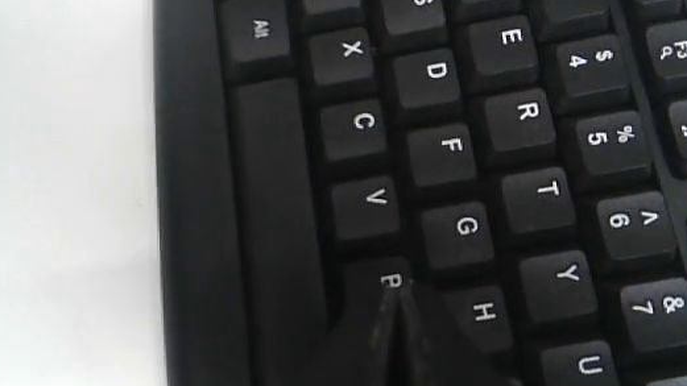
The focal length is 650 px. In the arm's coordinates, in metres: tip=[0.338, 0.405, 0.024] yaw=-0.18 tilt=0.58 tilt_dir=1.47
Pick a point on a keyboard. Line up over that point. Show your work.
Keyboard: at (521, 129)
Where the gripper would land: (398, 359)
Offset right in the image ≈ 0.027 m
Offset up in the image ≈ 0.051 m
Image right, in the arm's axes = (cos(yaw), sin(yaw)) = (cos(-0.18), sin(-0.18)) = (0.984, -0.179)
Image up, in the arm's axes = (-sin(yaw), cos(yaw)) = (0.179, 0.984)
Move = offset right × image right + offset up × image up = 0.027 × (0.984, -0.179) + 0.051 × (0.179, 0.984) = (0.036, 0.045) m
Target = tip + move = (0.338, 0.405) + (0.036, 0.045) = (0.374, 0.450) m
Distance to move = √(0.036² + 0.045²) = 0.058 m
Already lined up (within 0.02 m)? 0.058 ≥ 0.02, so no
